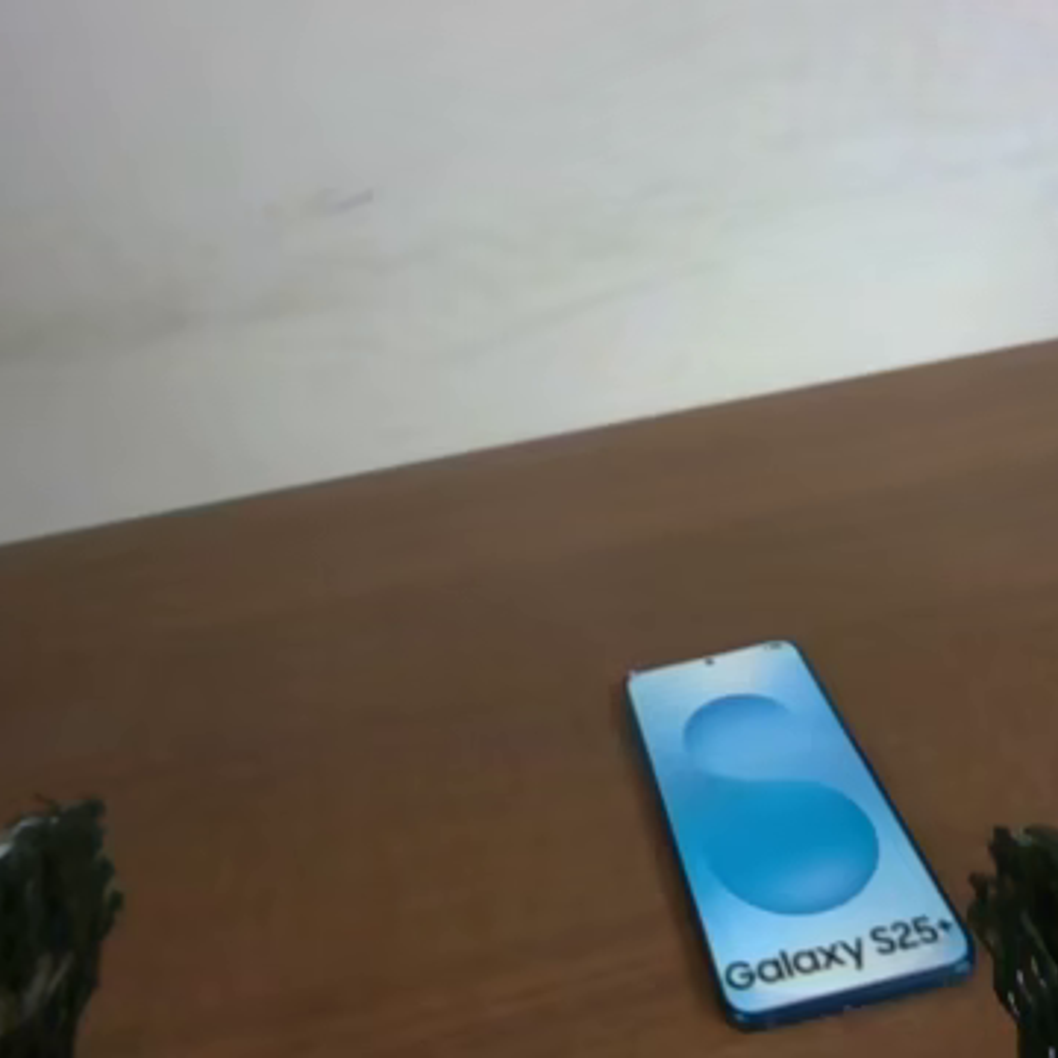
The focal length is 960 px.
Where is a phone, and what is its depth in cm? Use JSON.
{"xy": [833, 930], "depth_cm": 28.3}
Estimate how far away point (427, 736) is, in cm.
39.8
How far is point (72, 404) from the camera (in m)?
0.59
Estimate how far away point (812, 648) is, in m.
0.41
